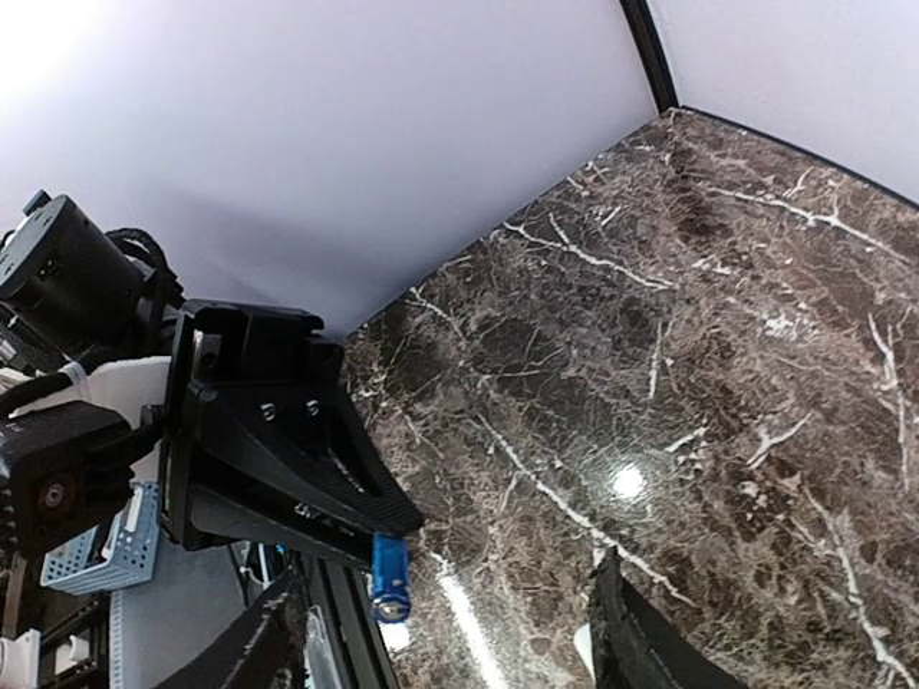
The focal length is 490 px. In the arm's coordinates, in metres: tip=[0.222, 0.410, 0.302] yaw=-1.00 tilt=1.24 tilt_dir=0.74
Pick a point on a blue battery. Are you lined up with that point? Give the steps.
Blue battery: pixel (391, 606)
Going straight down, the gripper lands at: (630, 667)
Error right in the image ≈ -0.025 m
Error up in the image ≈ 0.003 m
Image right, in the arm's axes = (cos(yaw), sin(yaw)) = (cos(-1.00), sin(-1.00)) = (0.540, -0.841)
Image up, in the arm's axes = (-sin(yaw), cos(yaw)) = (0.841, 0.540)
Move = error right × image right + error up × image up = -0.025 × (0.540, -0.841) + 0.003 × (0.841, 0.540) = (-0.011, 0.023) m
Goal = tip + move = (0.222, 0.410) + (-0.011, 0.023) = (0.211, 0.433) m
Distance to move = √((-0.011)² + 0.023²) = 0.025 m
Lined up (within 0.02 m)? 0.025 ≥ 0.02, so no
